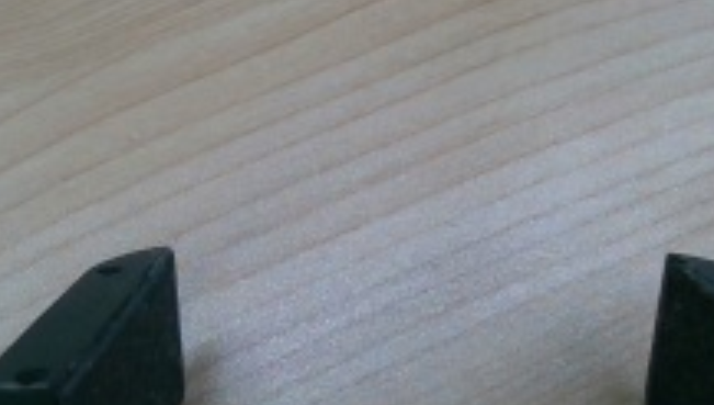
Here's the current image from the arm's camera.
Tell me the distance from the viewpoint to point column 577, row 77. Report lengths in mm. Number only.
142
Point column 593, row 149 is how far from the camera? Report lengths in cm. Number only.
13.3
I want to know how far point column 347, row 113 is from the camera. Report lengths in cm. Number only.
13.6
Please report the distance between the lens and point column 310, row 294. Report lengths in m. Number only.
0.115
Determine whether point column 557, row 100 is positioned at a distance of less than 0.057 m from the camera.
nope
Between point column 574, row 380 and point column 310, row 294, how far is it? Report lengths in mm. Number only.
43
